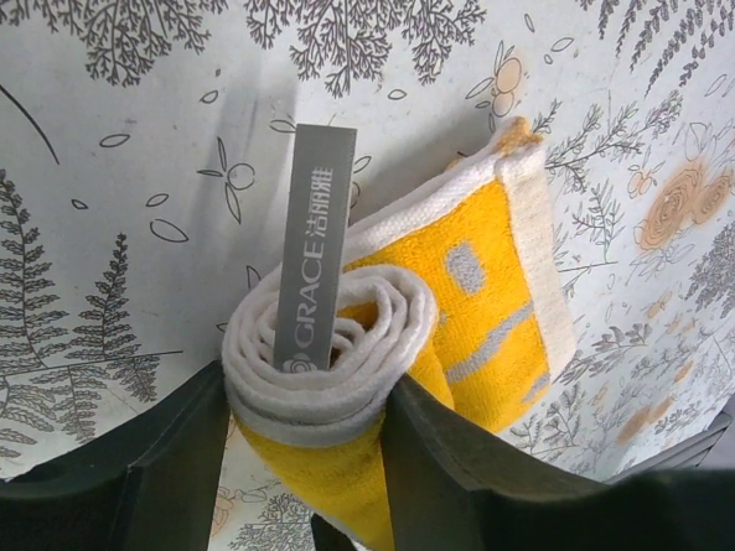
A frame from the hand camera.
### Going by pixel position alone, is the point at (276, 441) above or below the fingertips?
below

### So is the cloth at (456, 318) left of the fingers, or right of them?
right

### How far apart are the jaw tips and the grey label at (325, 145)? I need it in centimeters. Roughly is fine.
6 cm

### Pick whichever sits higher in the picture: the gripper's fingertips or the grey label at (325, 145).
the grey label at (325, 145)

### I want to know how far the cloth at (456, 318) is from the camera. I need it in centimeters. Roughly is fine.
16 cm

